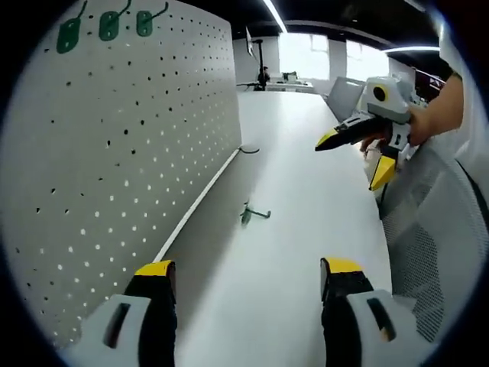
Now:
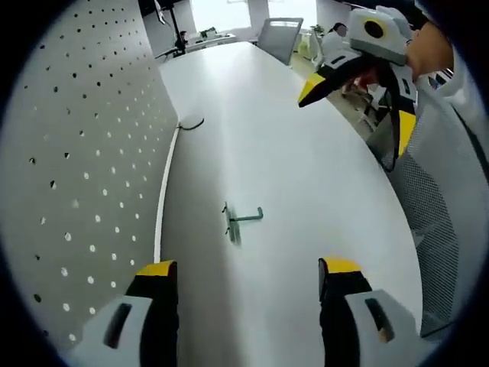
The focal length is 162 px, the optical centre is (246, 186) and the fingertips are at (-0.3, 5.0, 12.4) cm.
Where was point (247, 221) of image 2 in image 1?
[258, 215]
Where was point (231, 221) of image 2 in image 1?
[246, 210]
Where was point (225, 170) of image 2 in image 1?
[259, 184]
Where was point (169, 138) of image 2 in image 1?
[227, 153]
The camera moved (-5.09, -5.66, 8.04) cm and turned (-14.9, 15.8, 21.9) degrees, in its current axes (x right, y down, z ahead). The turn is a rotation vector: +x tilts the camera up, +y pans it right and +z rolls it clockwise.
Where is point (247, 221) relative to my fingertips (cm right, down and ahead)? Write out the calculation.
Match in image 1: (258, 215)
Lens distortion: small
Corrected for the turn = (258, 215) rotated by (14.9, -15.8, -21.9) degrees = (216, 175)
Disparity in y = 175 − 221 = -46 px
Pixels from centre = 175 − 186 = -11 px
Depth = (focal length × move down − pixels from centre × move ahead) ÷ disparity = (162 × (-5.66) − (-11) × 8.04) ÷ (-46) = (-916.92 − (-88.44)) ÷ (-46) = -828.48 ÷ (-46) = 18.0 cm
Right of the camera = (x − centre x) × depth ÷ focal length = (247 − 246) × 18.0 ÷ 162 = 0.1 cm
Down from the camera = (y − centre y) × depth ÷ focal length = (221 − 186) × 18.0 ÷ 162 = 3.9 cm
Offset = (right, down, depth) − fingertips = (0.1, 3.9, 18.0) − (-0.3, 5.0, 12.4) = (0.4, -1.1, 5.6) cm
Between the fingers? no
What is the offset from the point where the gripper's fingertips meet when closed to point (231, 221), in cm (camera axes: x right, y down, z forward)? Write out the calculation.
Match in image 1: (246, 210)
Lens distortion: small
Corrected for the turn = (246, 210) rotated by (14.9, -15.8, -21.9) degrees = (202, 175)
Disparity in y = 175 − 221 = -46 px
Pixels from centre = 175 − 186 = -11 px
Depth = (focal length × move down − pixels from centre × move ahead) ÷ disparity = (162 × (-5.66) − (-11) × 8.04) ÷ (-46) = (-916.92 − (-88.44)) ÷ (-46) = -828.48 ÷ (-46) = 18.0 cm
Right of the camera ≈ -1.8 cm
Down from the camera ≈ 4.0 cm
Offset = (right, down, depth) − fingertips = (-1.8, 4.0, 18.0) − (-0.3, 5.0, 12.4) = (-1.5, -1.0, 5.6) cm
Between the fingers? no
